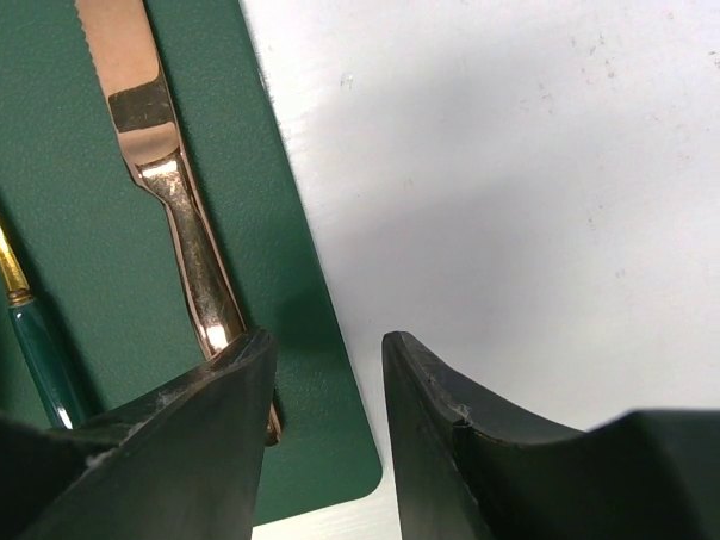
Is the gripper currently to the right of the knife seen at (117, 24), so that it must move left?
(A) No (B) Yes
B
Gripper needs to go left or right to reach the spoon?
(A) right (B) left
B
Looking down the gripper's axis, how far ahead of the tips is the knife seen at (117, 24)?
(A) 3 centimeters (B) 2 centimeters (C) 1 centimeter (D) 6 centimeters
D
